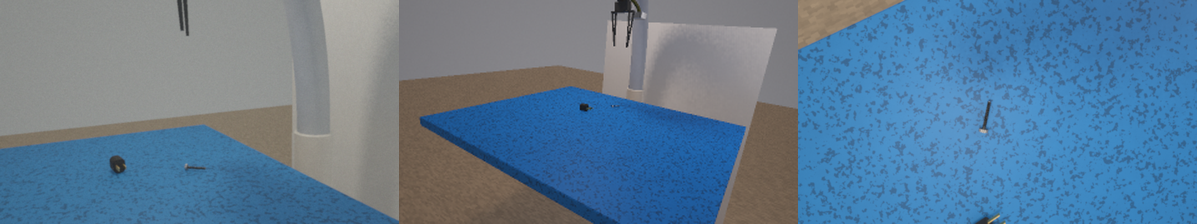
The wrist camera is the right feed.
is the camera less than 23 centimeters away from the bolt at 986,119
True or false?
false
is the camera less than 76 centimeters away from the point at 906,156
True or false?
true
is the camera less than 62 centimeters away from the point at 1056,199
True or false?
true
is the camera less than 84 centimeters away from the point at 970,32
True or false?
true
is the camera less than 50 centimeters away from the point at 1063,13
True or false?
true
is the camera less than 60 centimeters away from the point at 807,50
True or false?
true
